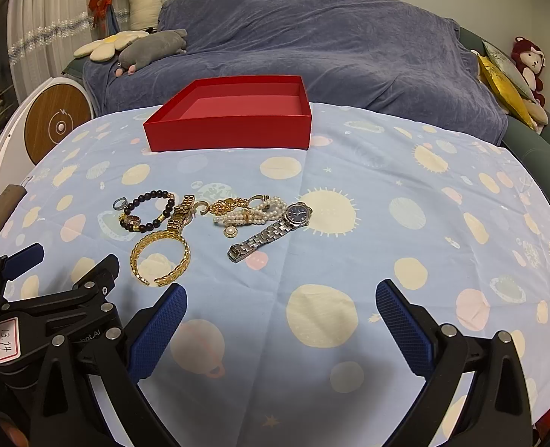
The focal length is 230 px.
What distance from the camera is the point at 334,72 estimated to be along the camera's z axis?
730 millimetres

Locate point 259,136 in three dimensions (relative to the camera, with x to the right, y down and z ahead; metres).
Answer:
(-0.020, -0.115, 0.292)

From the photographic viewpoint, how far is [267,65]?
0.76 metres

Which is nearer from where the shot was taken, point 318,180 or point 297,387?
point 297,387

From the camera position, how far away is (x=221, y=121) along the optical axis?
275 millimetres

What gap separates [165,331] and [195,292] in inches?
3.48

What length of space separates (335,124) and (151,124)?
0.946ft

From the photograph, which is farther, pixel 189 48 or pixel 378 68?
pixel 189 48

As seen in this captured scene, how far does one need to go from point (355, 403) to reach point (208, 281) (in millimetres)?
145

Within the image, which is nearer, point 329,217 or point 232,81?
point 329,217

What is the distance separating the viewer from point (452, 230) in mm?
208

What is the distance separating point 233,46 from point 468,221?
4.325 feet

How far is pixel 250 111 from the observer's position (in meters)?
0.40

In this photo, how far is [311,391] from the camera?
12.3 centimetres

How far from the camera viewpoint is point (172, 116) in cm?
36.0

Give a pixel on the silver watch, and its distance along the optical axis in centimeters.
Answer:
(275, 229), 21.1 centimeters

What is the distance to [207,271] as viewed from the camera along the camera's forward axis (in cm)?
18.5

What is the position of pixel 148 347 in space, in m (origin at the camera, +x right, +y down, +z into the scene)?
(-0.047, 0.047, 0.068)
